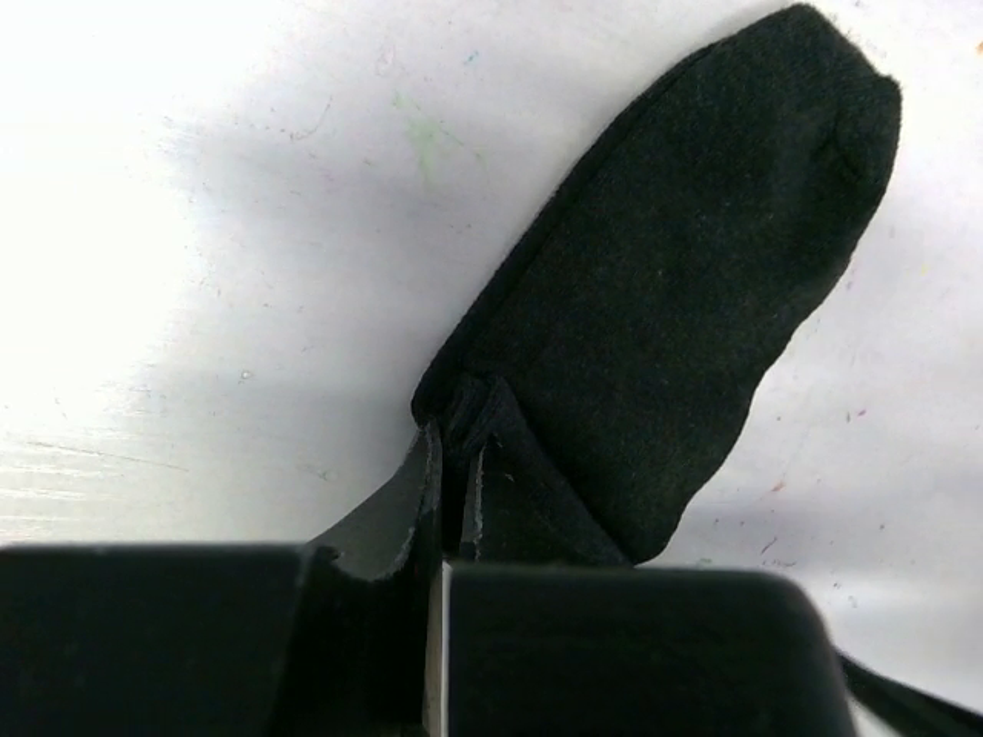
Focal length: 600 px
Q1. Depth estimate for the black ankle sock, please.
1) 16.5 centimeters
2) 5.3 centimeters
3) 11.3 centimeters
4) 7.7 centimeters
A1. 1

Q2. Next: overall length of the black ankle sock.
1) 7.7 centimeters
2) 24.3 centimeters
3) 13.7 centimeters
A2. 3

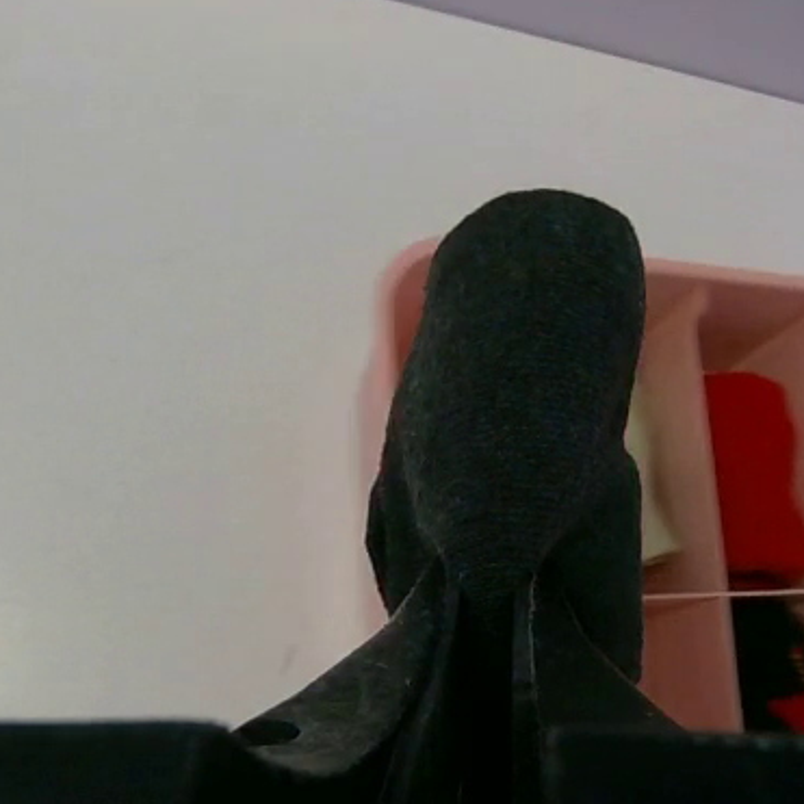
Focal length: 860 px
Q3. Depth estimate for the fabric near (770, 545), please.
1) 16.2 centimeters
2) 66.0 centimeters
3) 32.7 centimeters
A3. 3

Q4. Next: overall length of the fabric near (770, 545).
1) 8.8 centimeters
2) 5.7 centimeters
A4. 1

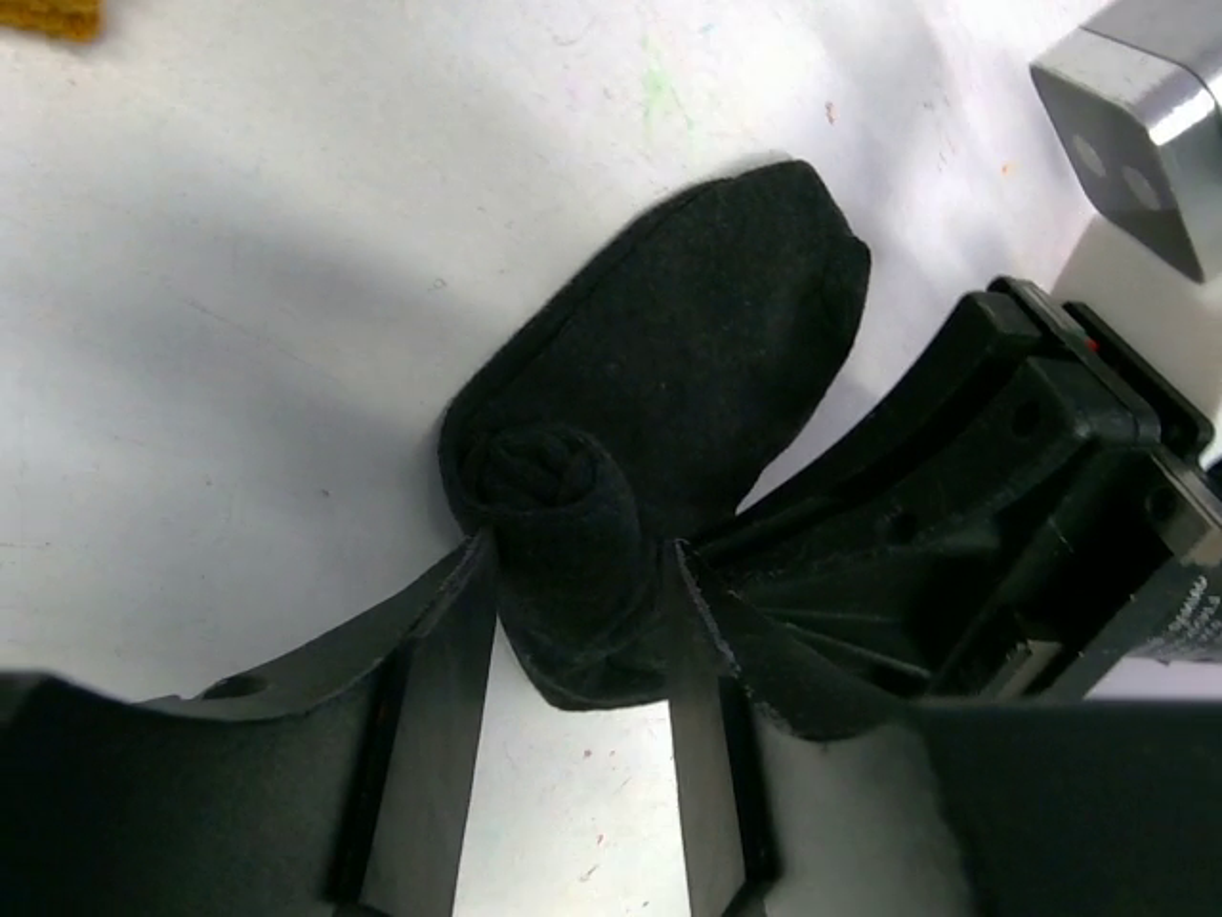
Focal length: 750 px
Q5. Depth estimate for the fabric near (617, 430), please.
1) 18.7 centimeters
2) 33.6 centimeters
3) 60.2 centimeters
4) 10.4 centimeters
A5. 1

